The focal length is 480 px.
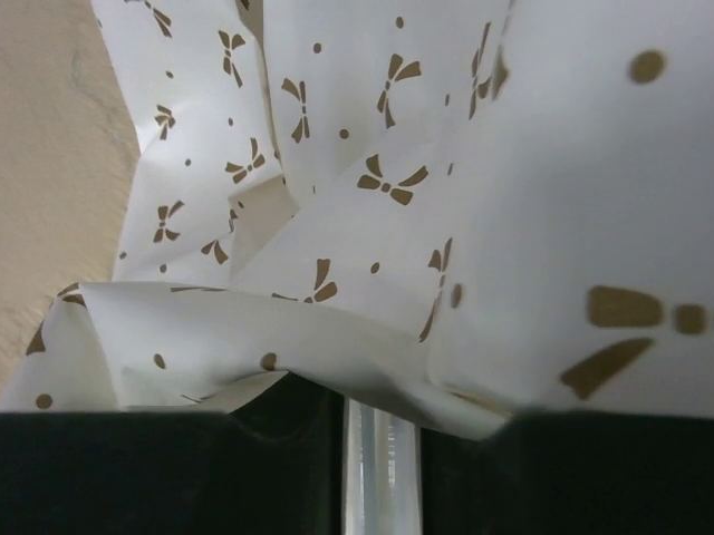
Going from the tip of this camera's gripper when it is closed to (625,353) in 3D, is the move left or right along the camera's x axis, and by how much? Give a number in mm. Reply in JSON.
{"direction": "right", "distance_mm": 22}

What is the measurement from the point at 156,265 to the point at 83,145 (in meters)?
0.075

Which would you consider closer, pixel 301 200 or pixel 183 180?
pixel 301 200

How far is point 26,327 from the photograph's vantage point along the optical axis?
26.9cm

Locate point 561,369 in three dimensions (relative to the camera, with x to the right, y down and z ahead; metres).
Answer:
(0.024, 0.012, 0.055)

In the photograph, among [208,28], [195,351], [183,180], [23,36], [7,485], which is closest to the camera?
[7,485]

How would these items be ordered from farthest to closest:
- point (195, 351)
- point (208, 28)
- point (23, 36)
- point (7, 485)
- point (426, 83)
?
point (23, 36) > point (208, 28) > point (426, 83) > point (195, 351) > point (7, 485)

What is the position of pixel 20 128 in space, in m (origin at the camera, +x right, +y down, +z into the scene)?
(-0.160, -0.066, 0.239)

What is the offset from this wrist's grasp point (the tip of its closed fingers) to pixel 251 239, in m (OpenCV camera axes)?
(-0.046, -0.028, 0.030)

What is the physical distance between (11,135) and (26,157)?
0.013 metres

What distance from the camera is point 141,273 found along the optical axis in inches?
7.81

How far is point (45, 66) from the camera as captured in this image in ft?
0.734

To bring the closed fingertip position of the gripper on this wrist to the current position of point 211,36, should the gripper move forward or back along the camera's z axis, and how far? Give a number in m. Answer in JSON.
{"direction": "forward", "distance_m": 0.023}

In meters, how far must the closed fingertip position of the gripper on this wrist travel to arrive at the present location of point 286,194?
0.063

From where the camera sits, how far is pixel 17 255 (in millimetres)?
260

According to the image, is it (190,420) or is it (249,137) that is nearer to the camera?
(190,420)

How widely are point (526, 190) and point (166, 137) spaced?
16.9cm

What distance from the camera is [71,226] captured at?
0.779ft

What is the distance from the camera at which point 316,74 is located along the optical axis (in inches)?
6.18

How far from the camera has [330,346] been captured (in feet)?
0.273

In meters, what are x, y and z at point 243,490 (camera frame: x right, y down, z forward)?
(-0.009, 0.018, 0.040)

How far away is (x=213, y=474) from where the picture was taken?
0.033m

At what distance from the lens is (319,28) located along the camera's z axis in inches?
6.01

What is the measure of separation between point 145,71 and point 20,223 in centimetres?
12.5

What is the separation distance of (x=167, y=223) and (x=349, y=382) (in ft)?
0.467

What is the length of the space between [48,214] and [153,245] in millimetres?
84

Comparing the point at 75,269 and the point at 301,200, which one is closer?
the point at 301,200
